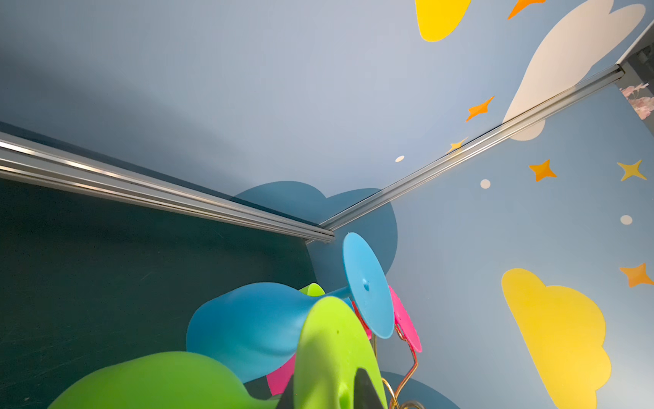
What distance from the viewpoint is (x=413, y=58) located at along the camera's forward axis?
1.301ft

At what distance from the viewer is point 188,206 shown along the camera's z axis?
1.347ft

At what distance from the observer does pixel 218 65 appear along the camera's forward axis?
300mm

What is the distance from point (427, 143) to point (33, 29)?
25.90 inches

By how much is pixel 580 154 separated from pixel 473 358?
0.56 m

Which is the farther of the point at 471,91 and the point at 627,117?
the point at 627,117

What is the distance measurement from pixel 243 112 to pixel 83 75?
157 mm

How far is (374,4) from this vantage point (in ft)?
1.00

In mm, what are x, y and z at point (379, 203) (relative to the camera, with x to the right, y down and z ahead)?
(172, 4, 849)

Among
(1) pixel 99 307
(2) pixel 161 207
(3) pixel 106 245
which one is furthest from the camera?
(2) pixel 161 207

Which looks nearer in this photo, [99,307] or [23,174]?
[23,174]

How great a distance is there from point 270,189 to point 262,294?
395 millimetres

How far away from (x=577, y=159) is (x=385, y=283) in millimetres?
761

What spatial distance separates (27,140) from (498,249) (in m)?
0.92

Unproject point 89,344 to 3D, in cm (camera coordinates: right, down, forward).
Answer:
(-27.2, 14.9, 28.0)

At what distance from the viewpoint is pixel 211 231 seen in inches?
20.38

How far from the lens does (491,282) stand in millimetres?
691

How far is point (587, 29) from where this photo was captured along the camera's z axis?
484 mm

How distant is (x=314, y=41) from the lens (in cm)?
31.6

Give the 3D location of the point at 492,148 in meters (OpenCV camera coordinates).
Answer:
(0.473, -0.142, 0.751)

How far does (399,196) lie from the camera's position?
837 millimetres

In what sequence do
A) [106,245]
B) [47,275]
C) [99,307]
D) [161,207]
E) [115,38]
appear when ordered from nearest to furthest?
[115,38] < [47,275] < [99,307] < [106,245] < [161,207]

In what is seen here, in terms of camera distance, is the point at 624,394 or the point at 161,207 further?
the point at 624,394
